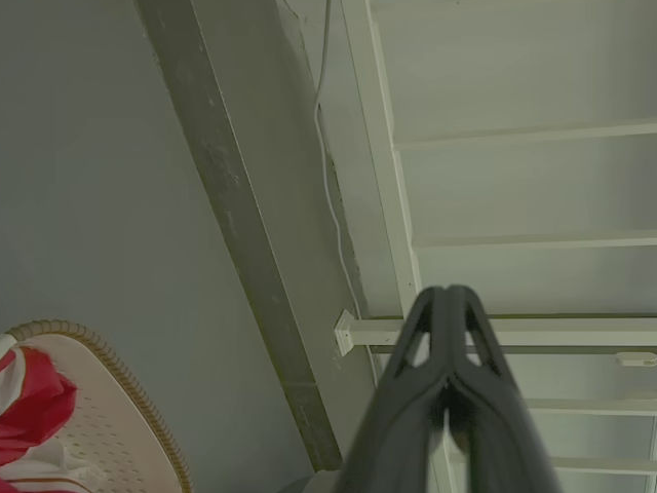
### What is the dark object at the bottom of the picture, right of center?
the gripper

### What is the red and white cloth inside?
a basket

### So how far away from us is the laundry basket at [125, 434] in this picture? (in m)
about 0.502 m

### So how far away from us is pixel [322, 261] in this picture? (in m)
about 1.006 m

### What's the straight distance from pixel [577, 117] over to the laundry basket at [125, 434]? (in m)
about 0.908 m

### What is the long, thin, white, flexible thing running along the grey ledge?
a cable

